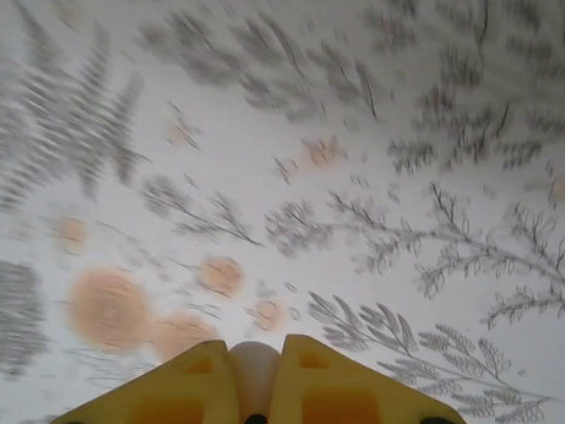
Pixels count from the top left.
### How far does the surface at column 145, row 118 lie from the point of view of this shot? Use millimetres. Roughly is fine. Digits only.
207

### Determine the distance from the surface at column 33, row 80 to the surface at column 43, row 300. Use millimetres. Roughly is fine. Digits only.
105

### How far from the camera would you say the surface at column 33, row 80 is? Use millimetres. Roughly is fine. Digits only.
208

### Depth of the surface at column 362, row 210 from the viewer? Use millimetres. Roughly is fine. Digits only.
205

